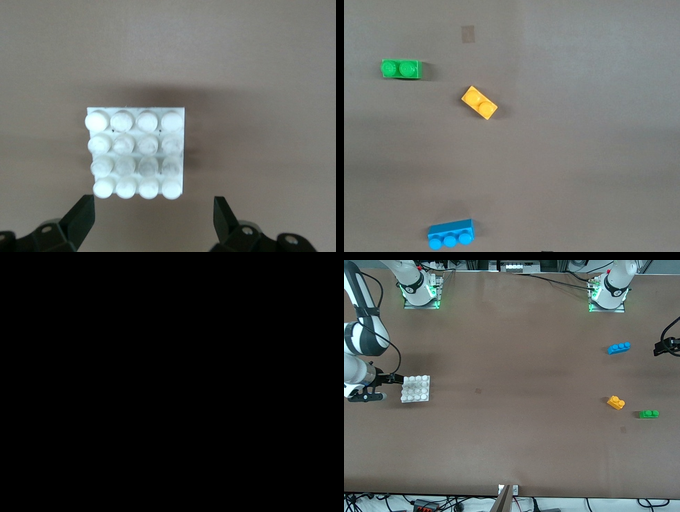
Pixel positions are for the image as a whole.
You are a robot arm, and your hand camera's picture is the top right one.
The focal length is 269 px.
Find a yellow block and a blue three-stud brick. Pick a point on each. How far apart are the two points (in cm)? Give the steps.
Yellow block: pixel (479, 103), depth ≈ 49.2 cm
Blue three-stud brick: pixel (451, 234), depth ≈ 55.2 cm
Offset across the image ≈ 26.4 cm
Depth offset = 55.2 − 49.2 = 6.0 cm
Straight-line distance = √(offset across the image² + depth offset²) = √(26.4² + 6.0²) = 27.1 cm
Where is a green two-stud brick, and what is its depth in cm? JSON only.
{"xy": [401, 68], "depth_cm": 46.3}
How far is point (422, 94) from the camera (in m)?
0.523
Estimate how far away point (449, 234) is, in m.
0.552
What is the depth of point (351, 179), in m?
0.567
